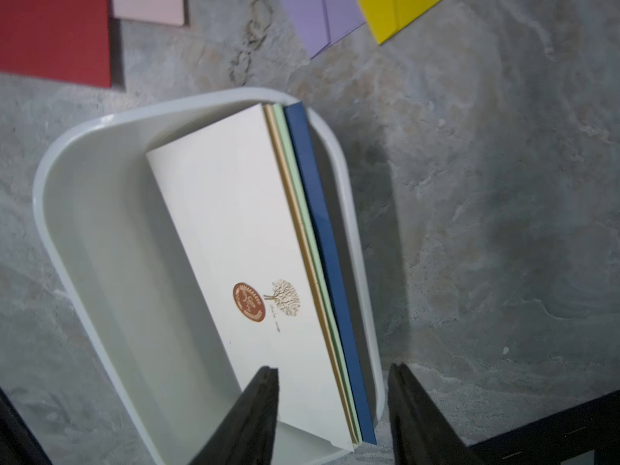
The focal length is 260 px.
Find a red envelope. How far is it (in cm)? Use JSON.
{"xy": [46, 39], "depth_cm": 16.3}
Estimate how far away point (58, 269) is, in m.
0.139
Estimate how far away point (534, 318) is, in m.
0.283
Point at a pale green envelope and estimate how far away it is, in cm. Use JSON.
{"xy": [278, 112], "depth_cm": 13.1}
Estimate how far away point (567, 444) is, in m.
0.285
